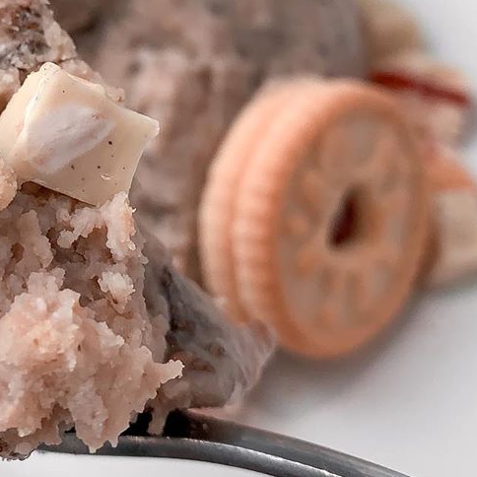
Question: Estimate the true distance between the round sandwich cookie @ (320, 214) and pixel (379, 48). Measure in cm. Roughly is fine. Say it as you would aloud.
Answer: Five centimetres.

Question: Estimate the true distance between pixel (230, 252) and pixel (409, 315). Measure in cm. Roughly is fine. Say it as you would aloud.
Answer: Three centimetres.

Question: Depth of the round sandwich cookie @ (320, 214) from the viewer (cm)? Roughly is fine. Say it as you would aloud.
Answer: Twenty-five centimetres.

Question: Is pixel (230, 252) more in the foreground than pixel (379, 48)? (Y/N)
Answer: Y.

